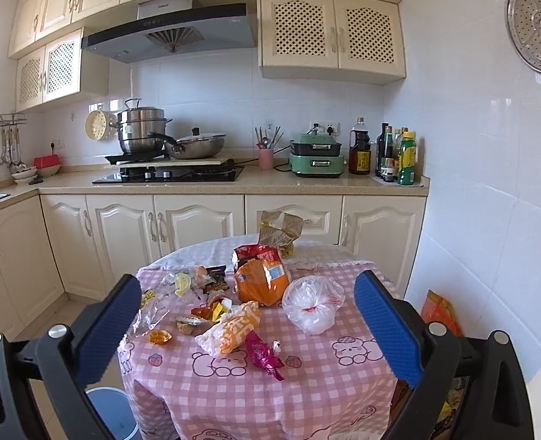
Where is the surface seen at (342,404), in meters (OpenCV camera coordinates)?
(0.099, 0.241, 0.277)

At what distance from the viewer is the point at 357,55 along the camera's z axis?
1.10 metres

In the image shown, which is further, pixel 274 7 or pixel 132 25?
pixel 274 7

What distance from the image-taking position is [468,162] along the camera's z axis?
29.78 inches

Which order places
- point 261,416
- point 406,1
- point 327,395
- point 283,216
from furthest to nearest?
1. point 406,1
2. point 283,216
3. point 327,395
4. point 261,416

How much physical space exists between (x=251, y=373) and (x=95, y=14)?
175.2cm

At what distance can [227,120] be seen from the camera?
1514 millimetres

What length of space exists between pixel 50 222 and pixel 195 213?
95.5 cm

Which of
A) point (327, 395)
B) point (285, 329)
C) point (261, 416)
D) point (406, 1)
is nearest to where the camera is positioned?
point (261, 416)

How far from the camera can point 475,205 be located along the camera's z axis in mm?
725

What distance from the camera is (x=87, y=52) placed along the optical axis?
1117 mm

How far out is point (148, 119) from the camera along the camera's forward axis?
122.8cm

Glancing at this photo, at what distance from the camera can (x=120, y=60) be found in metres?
1.28

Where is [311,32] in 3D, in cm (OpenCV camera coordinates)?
(22.6, -91.7, 106.2)

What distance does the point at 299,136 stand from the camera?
1.22 meters

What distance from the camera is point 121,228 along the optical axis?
3.771 ft

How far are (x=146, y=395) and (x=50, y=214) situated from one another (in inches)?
54.03

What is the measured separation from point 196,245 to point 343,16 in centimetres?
128.9

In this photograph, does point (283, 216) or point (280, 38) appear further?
point (280, 38)

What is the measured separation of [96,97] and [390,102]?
6.481 ft

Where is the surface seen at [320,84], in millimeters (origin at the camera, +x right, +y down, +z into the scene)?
(316, -805, 1438)

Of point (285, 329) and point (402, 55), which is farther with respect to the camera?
point (402, 55)

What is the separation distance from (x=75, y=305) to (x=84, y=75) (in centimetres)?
148.8
